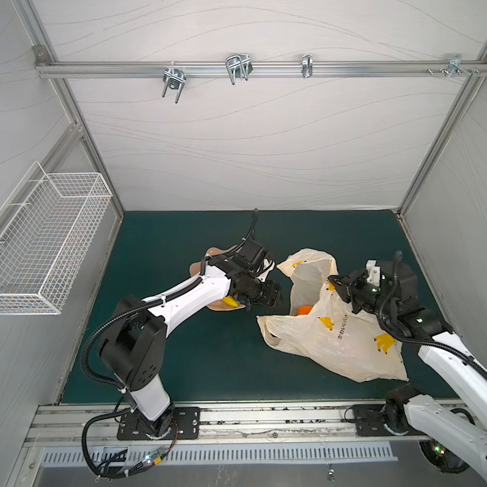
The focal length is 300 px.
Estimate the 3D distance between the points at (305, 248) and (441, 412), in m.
0.475
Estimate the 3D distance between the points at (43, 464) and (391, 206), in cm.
141.6
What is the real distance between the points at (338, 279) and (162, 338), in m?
0.482
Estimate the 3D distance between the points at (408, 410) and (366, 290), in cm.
26.3
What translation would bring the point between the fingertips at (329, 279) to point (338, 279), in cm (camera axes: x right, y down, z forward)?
1.8, -0.2, -2.1
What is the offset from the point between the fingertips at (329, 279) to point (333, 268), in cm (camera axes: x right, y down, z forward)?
1.2, -2.7, 0.3
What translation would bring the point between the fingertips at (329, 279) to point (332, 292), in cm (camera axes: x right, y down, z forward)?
-0.2, 3.0, -3.8
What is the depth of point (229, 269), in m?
0.625
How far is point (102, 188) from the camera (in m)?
0.790
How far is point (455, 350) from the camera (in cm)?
49.9
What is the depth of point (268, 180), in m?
1.176
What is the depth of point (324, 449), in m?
0.719
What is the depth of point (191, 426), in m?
0.745
